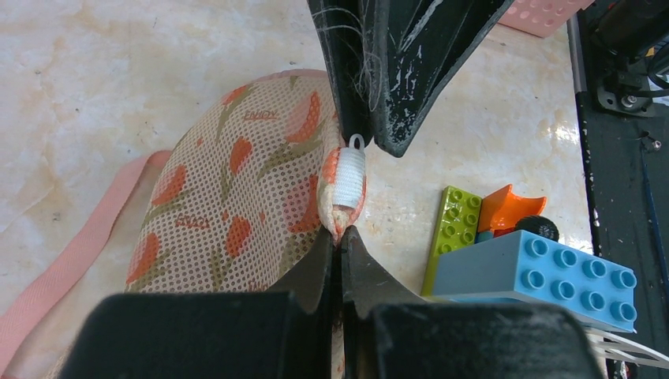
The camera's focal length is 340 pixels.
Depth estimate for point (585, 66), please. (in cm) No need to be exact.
~38cm
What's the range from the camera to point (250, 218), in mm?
~177mm
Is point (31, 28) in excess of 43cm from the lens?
No
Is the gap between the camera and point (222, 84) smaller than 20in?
Yes
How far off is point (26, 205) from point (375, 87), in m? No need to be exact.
~0.27m
